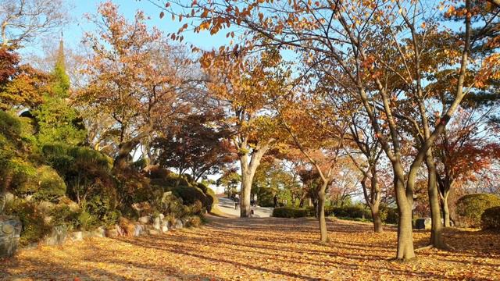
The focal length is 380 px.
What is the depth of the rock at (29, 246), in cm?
700.2
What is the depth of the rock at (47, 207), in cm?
782.0
